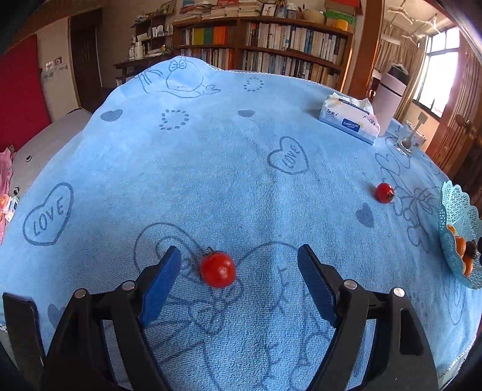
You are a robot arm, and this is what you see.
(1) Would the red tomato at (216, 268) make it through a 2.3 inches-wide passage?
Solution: Yes.
